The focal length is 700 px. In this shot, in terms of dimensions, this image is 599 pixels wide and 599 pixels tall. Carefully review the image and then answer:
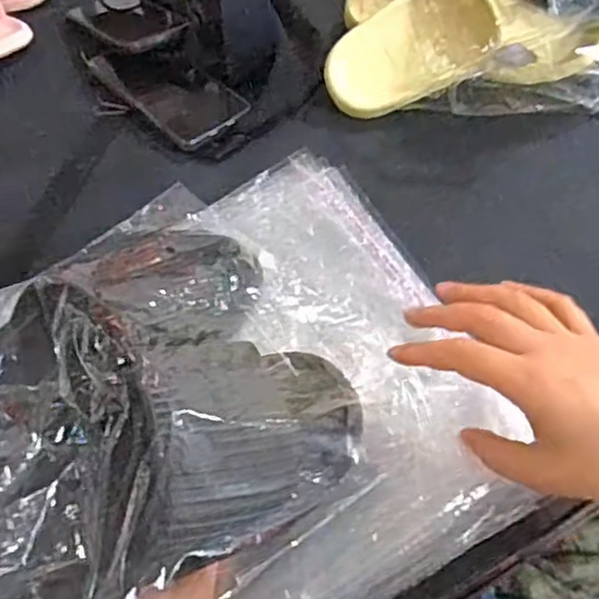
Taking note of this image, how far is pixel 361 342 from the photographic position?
18.38 inches

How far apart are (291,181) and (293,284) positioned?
101mm

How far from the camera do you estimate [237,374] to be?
0.40m

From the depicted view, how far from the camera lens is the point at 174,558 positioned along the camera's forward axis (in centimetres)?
31.8

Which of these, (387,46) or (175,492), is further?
(387,46)

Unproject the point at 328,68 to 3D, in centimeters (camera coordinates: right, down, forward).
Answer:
(2.7, -21.2, 62.7)

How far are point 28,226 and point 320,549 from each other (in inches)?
14.75

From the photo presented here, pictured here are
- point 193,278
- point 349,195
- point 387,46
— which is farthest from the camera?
point 387,46

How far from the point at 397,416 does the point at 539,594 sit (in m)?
0.52

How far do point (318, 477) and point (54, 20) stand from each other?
0.64m

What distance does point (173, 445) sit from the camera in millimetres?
348

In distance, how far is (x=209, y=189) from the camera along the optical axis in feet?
2.06

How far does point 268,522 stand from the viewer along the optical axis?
354 mm

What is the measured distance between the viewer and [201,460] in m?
0.35

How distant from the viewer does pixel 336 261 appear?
0.52 metres

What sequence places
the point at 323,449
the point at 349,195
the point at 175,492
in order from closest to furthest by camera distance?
the point at 175,492, the point at 323,449, the point at 349,195

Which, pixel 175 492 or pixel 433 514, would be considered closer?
pixel 175 492

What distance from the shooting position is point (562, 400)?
33.4 centimetres

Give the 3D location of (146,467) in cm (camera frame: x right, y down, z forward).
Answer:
(-7.4, 8.1, 34.3)

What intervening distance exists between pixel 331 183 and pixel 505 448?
0.26m

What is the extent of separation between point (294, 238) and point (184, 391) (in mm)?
197

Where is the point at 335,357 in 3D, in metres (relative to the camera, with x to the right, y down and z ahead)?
(0.023, 0.037, 0.456)

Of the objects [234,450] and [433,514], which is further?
[433,514]
